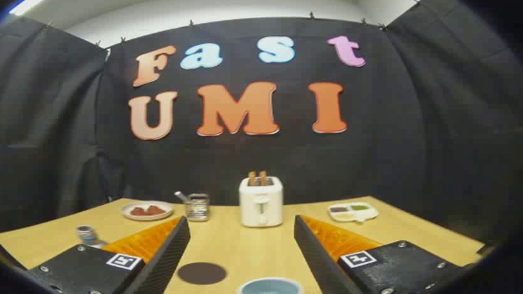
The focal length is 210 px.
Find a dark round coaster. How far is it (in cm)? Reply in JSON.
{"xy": [197, 272], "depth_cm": 33.4}
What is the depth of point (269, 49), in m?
0.827
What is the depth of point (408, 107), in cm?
68.8
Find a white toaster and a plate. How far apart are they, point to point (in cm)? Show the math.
White toaster: at (262, 196), depth ≈ 56.0 cm
Plate: at (144, 204), depth ≈ 78.1 cm
Offset across the image ≈ 47.0 cm
Depth offset = 78.1 - 56.0 = 22.1 cm
Distance = √(offset across the image² + depth offset²) = √(47.0² + 22.1²) = 51.9 cm
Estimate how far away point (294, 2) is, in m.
0.928
